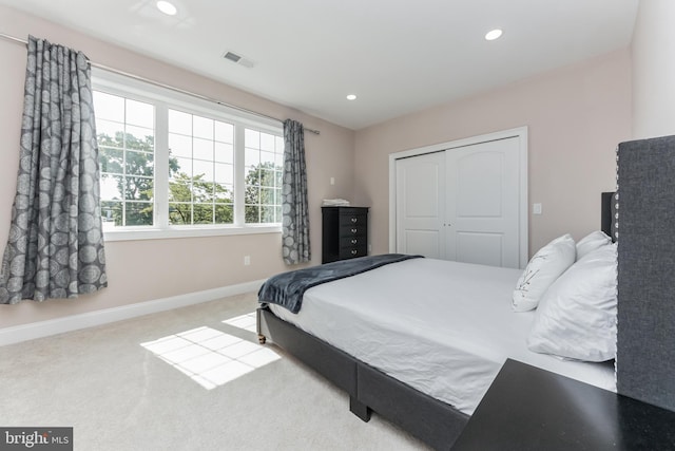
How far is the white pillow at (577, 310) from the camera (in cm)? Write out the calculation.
Endpoints: (602, 245), (602, 361)
True size ≈ 37.1 cm
Size in the image = 361 − 245 = 116 px
Focal length ≈ 280 px
Depth = focal length × true size ÷ size in the image = 280 × 37.1 ÷ 116 = 89.6 cm
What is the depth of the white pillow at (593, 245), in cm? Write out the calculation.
Endpoints: (575, 256), (611, 238)
True size ≈ 22.5 cm
Size in the image = √((611 − 575)² + (256 − 238)²) = 40 px
Depth = focal length × true size ÷ size in the image = 280 × 22.5 ÷ 40 = 157.5 cm
